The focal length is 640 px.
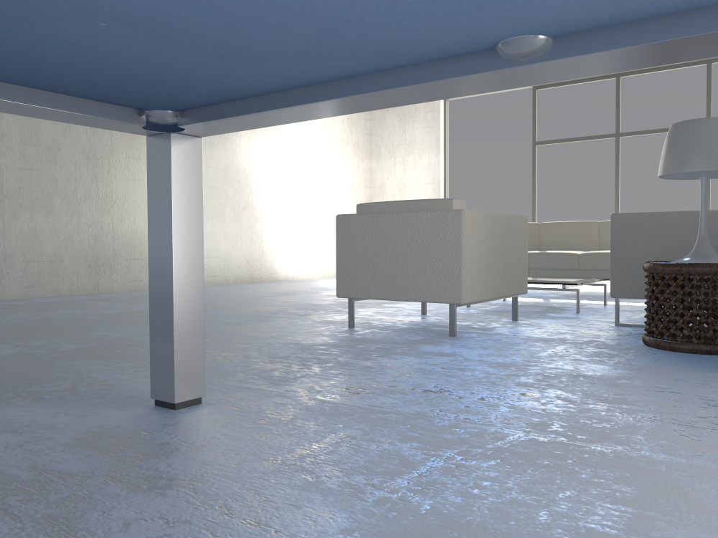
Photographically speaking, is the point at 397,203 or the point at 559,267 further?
the point at 559,267

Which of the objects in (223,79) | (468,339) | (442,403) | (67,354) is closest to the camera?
(223,79)

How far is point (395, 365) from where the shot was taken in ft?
7.41

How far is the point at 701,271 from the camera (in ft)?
8.00

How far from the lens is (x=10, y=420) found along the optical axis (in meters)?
1.57

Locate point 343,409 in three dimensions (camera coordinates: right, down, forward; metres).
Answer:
(-0.04, 0.37, 1.65)

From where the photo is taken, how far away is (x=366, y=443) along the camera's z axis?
136 centimetres

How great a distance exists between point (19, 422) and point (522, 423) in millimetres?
1216

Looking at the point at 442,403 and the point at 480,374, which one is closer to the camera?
the point at 442,403

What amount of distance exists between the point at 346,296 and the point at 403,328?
341mm

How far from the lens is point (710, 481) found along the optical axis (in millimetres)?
1132

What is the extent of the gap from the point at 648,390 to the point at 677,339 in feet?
2.57

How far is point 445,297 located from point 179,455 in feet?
6.13

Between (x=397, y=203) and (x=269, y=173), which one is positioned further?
(x=269, y=173)

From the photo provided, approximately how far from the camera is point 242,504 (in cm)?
104

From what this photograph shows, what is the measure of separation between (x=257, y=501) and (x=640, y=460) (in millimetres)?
747

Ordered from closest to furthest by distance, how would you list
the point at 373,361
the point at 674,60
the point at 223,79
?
the point at 674,60 → the point at 223,79 → the point at 373,361

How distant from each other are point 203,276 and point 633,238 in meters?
2.37

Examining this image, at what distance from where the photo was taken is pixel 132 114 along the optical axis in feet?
4.95

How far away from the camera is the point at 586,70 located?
42.0 inches

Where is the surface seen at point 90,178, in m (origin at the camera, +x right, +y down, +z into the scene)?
(-2.47, -0.84, 5.88)

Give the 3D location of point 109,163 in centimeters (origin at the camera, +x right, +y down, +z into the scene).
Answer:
(-236, -100, 603)

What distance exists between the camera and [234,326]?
3.41 m
